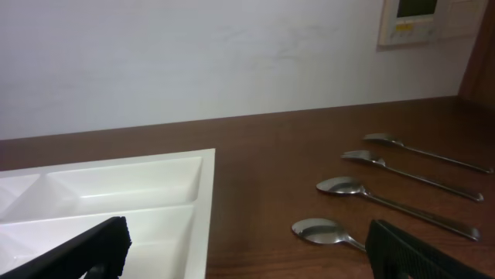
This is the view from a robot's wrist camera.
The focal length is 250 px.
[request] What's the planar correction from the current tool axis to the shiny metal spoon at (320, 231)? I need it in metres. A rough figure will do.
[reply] Right by 0.09m / down by 0.16m.
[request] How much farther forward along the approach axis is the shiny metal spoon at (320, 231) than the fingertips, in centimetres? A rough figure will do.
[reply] 16cm.
